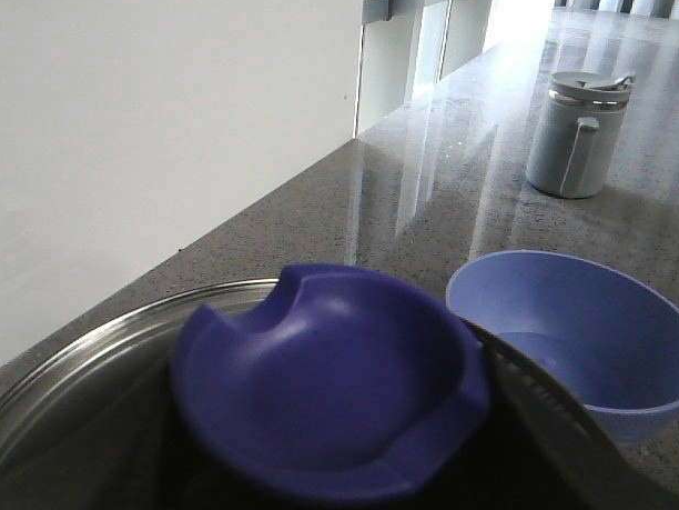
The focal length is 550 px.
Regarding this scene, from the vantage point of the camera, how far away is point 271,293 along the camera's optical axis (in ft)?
0.380

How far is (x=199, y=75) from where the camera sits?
42.8 cm

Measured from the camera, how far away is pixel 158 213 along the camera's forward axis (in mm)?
438

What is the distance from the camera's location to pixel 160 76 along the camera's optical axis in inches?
15.49

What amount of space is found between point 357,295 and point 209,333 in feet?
0.104

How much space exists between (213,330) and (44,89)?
0.286 m

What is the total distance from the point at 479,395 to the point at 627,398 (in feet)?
1.062

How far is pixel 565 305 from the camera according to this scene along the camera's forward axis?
39.7 centimetres

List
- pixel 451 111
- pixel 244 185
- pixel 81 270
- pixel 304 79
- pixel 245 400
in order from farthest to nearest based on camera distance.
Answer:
1. pixel 451 111
2. pixel 304 79
3. pixel 244 185
4. pixel 81 270
5. pixel 245 400

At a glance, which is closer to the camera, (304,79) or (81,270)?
(81,270)

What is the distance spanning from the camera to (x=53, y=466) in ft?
0.220

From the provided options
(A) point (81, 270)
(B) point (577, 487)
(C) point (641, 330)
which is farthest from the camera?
(A) point (81, 270)

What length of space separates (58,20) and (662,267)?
52.4cm

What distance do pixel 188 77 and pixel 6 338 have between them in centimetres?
22.2

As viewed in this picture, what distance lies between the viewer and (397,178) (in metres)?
0.642

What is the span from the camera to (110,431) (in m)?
0.075

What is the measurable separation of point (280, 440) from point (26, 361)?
33.3 centimetres

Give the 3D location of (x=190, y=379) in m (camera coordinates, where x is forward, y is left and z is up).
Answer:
(0.090, 0.024, -0.020)

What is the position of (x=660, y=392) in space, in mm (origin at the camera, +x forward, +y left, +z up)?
(333, -190, -81)

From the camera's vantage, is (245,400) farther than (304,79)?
No

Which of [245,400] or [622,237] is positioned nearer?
[245,400]

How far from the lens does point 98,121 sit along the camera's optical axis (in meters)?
0.358

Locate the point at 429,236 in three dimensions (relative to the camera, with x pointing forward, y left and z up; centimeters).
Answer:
(53.6, -8.9, 1.9)
